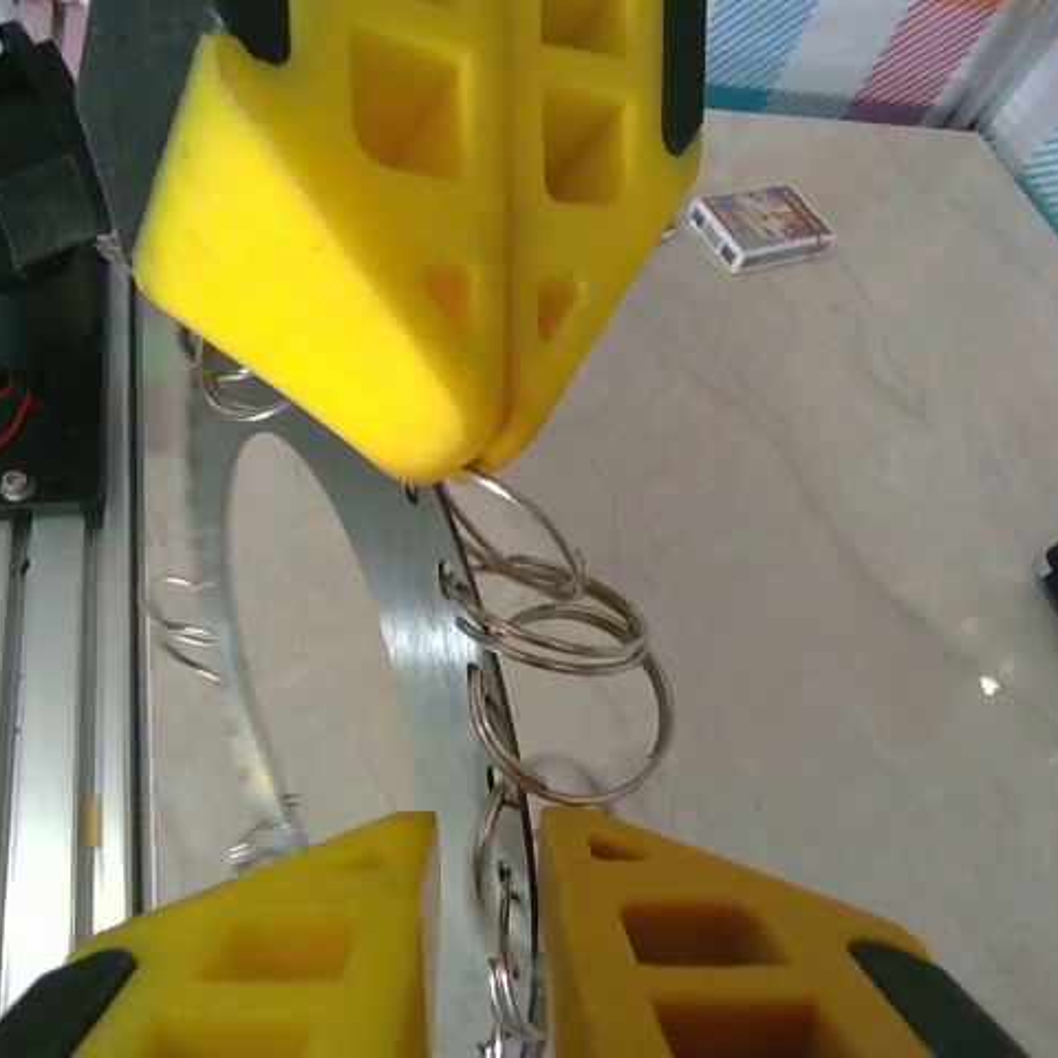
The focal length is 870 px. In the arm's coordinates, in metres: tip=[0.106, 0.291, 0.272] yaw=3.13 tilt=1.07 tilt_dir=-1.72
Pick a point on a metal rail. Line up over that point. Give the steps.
Metal rail: at (25, 730)
Spot straight below the gripper: (308, 1038)
Offset right in the picture: about -0.120 m
Offset up in the picture: about 0.103 m
Picture right, in the arm's axes = (cos(yaw), sin(yaw)) = (cos(3.13), sin(3.13)) = (-1.000, 0.012)
Picture up, in the arm's axes = (-sin(yaw), cos(yaw)) = (-0.012, -1.000)
Move = offset right * picture right + offset up * picture up = -0.120 * (-1.000, 0.012) + 0.103 * (-0.012, -1.000) = (0.119, -0.104) m
Target = tip + move = (0.106, 0.291) + (0.119, -0.104) = (0.225, 0.187) m
Distance to move = sqrt(0.119^2 + (-0.104)^2) = 0.158 m
Lined up already (within 0.02 m)? 0.158 >= 0.02, so no
